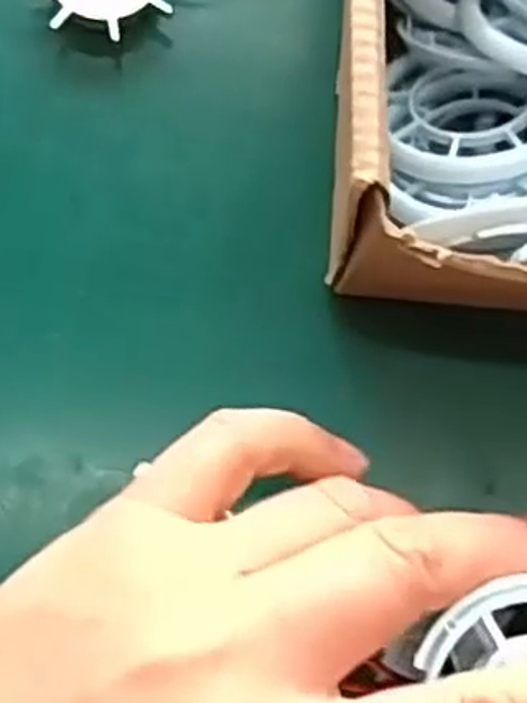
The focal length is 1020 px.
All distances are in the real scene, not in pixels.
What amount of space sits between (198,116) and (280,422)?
11.5 cm

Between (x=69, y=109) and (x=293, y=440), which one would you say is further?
(x=69, y=109)

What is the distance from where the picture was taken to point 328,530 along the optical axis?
20.9 cm

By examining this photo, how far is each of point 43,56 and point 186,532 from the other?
15.1 cm

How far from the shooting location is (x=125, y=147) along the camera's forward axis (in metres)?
0.291

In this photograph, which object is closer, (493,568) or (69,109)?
(493,568)

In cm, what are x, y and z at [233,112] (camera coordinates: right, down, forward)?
(-0.9, -7.3, 30.6)

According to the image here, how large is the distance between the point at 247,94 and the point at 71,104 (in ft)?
0.183

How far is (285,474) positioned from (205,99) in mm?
130

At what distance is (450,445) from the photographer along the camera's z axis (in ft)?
0.969

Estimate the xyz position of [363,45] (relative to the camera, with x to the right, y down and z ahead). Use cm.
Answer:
(2.2, -6.7, 21.7)

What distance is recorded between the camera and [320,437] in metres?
0.237

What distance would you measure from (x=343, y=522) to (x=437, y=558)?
0.020m

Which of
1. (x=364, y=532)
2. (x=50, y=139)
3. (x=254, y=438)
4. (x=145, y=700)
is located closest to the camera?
(x=145, y=700)

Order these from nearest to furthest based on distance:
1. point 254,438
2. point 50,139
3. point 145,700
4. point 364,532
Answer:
point 145,700 → point 364,532 → point 254,438 → point 50,139

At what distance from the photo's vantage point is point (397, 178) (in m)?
0.259

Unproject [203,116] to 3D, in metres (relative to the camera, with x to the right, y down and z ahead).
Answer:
(-0.018, -0.071, 0.303)

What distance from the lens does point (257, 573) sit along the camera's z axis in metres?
0.200

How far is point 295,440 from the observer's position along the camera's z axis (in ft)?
0.762

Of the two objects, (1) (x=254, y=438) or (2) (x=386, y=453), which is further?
(2) (x=386, y=453)

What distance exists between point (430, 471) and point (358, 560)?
0.100 metres

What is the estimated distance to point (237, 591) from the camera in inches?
7.75

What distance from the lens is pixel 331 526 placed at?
0.210 m
